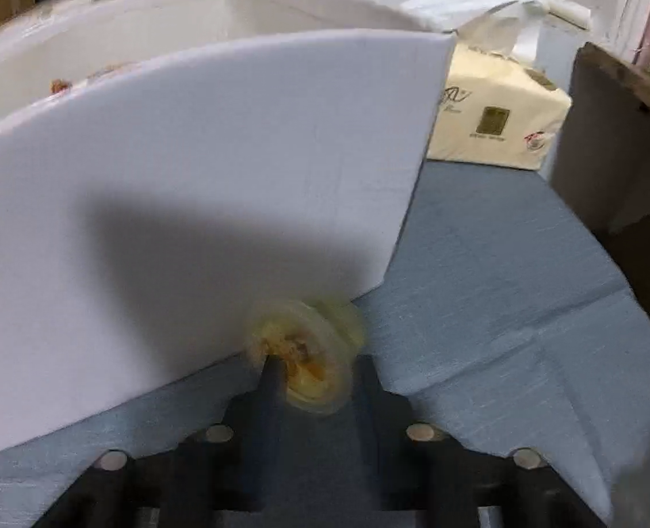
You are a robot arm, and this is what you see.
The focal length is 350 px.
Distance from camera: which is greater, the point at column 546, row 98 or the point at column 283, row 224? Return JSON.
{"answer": "point at column 546, row 98"}

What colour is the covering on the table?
Greyish blue.

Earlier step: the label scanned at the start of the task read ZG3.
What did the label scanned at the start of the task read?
The label read ZG3.

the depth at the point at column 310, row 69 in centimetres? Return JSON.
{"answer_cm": 6.5}

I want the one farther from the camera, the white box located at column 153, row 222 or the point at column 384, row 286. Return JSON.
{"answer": "point at column 384, row 286"}

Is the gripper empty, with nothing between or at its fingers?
No, it isn't empty.

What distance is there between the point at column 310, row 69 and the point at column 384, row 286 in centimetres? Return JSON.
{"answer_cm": 12.1}

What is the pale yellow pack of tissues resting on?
The covered table.

